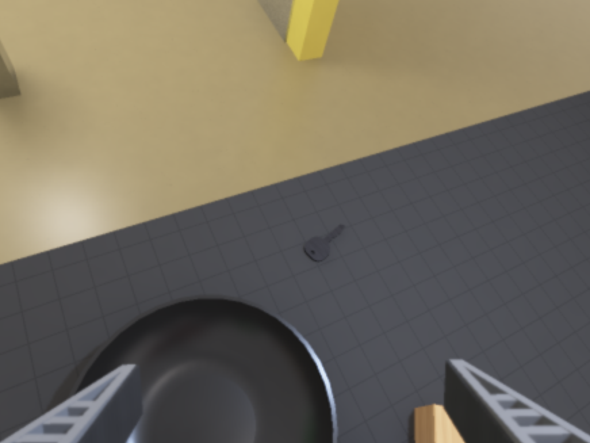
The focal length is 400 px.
Operator: The surface at <103, 7> is less than 200 inches from camera, true? (Y/N)
Robot: Y
Operator: Of the key at pixel <321, 245> and the bowl at pixel <221, 394>, which one is farther from the camera?
Robot: the key
Operator: At what distance from the camera does the block at pixel <439, 435> appear? No need to be exact.
Robot: 12 inches
Operator: From the block at pixel <439, 435>, how far is the bowl at pixel <221, 394>? No need to be exact.
Robot: 6 inches
